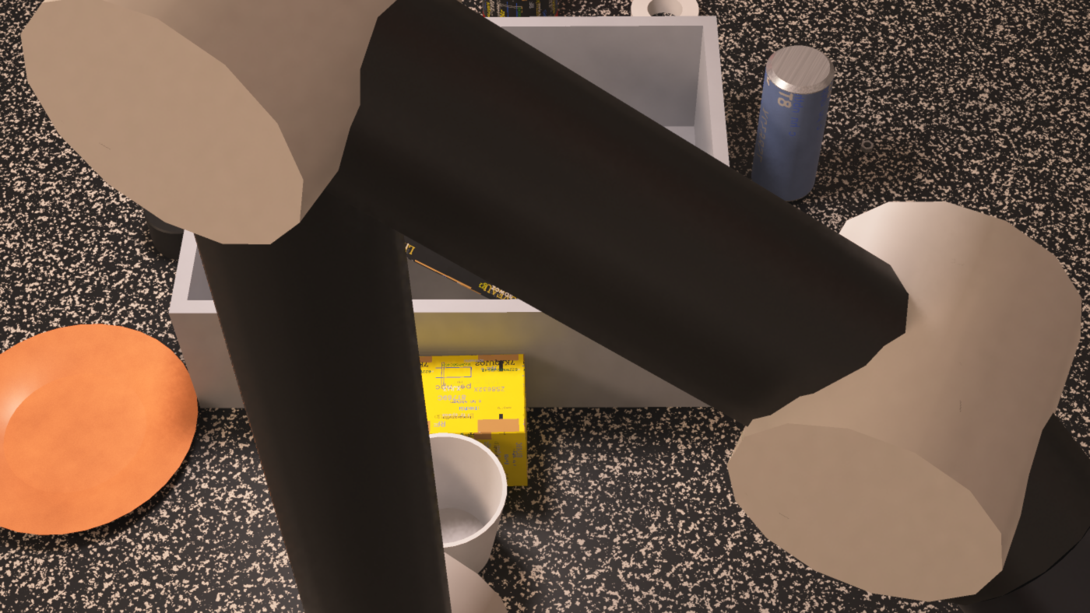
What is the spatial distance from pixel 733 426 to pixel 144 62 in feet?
2.520

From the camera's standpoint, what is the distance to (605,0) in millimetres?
1469

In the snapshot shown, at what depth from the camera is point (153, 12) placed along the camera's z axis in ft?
1.515

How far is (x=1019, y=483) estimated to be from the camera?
0.563 m

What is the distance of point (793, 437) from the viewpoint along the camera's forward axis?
1.840 ft

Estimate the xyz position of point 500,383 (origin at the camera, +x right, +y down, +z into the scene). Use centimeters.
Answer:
(-3.2, 5.4, 112.1)

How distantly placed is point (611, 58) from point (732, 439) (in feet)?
1.113

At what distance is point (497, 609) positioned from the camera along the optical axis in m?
0.944

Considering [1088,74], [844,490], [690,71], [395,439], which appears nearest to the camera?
[844,490]

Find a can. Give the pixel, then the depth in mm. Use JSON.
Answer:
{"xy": [792, 120], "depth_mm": 1236}

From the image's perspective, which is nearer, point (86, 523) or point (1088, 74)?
point (86, 523)

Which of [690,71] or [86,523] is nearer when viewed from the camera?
[86,523]

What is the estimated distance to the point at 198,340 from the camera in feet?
3.705

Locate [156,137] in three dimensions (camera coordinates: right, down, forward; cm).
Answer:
(-12.5, -5.5, 50.9)

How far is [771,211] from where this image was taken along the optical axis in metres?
0.560

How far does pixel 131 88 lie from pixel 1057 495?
0.357 meters

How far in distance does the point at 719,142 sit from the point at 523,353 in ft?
0.731

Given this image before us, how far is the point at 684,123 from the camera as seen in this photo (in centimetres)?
136.3
